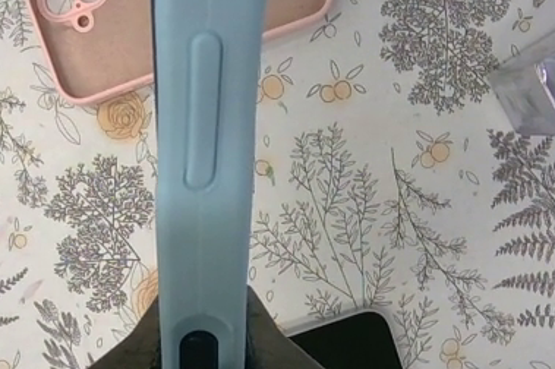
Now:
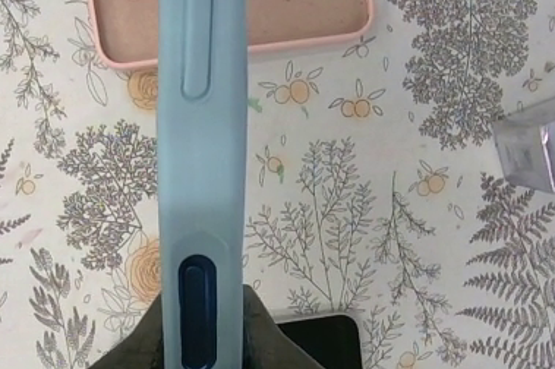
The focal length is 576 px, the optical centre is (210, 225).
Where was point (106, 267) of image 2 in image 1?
[112, 306]
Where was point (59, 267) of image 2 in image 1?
[65, 315]
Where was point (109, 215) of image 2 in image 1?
[104, 254]
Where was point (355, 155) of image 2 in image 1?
[345, 141]
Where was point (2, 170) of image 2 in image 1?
out of view
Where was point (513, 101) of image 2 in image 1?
[505, 47]
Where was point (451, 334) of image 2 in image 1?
[494, 310]
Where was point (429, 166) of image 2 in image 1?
[428, 135]
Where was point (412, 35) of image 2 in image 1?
[379, 3]
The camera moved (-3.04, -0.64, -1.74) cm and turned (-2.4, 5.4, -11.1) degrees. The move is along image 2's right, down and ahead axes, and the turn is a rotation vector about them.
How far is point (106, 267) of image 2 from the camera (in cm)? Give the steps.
Match in image 1: (112, 306)
Lens distortion: small
With the camera's turn undone = (112, 306) rotated by (2.4, -5.4, 11.1) degrees = (44, 257)
Shift in x = 44 − 106 = -62 px
Pixels from centre = 44 − 210 = -166 px
Depth = (focal length × move right − pixels from centre × move ahead) / shift = (576 × (-3.04) − (-166) × (-1.74)) / (-62) = (-1751.04 − 288.84) / (-62) = -2039.88 / (-62) = 32.9 cm
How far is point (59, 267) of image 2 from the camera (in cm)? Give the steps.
Match in image 1: (65, 315)
Lens distortion: small
With the camera's turn undone = (65, 315) rotated by (2.4, -5.4, 11.1) degrees = (-6, 257)
Shift in x = -6 − 59 = -65 px
Pixels from centre = -6 − 210 = -216 px
Depth = (focal length × move right − pixels from centre × move ahead) / shift = (576 × (-3.04) − (-216) × (-1.74)) / (-65) = (-1751.04 − 375.84) / (-65) = -2126.88 / (-65) = 32.7 cm
